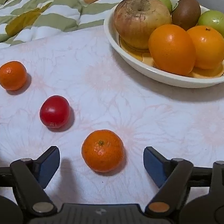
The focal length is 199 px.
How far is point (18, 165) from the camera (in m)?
0.09
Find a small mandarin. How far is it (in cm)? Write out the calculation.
Pixel: (103, 150)
Edge pixels: (92, 132), (114, 170)
Span in the image = √((114 − 92)² + (170 − 132)²) = 44 px
Actual span ≈ 3.7 cm
Depth = focal length × actual span / span in the image = 199 × 3.7 / 44 = 16.7 cm
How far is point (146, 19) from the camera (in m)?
0.21
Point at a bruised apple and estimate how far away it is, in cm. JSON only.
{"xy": [141, 20], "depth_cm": 20.7}
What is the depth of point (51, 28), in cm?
55.6
